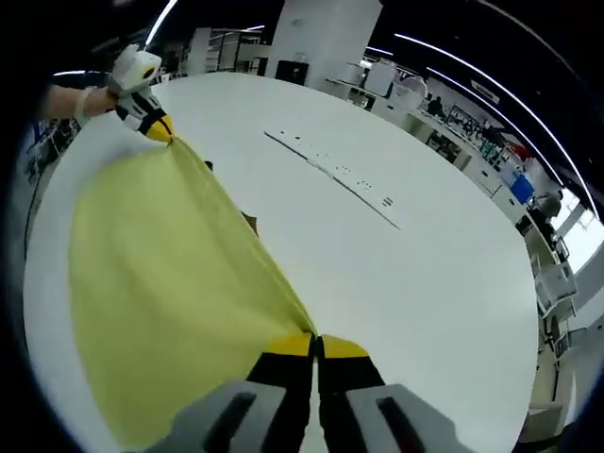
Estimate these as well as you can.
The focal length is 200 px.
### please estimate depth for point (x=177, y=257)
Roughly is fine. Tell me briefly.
5 in, roughly.

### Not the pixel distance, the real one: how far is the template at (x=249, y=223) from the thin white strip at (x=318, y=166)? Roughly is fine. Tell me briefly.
I get 6 in.

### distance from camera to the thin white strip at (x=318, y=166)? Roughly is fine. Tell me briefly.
Depth: 11 in.

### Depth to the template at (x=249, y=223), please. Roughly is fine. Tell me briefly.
7 in.

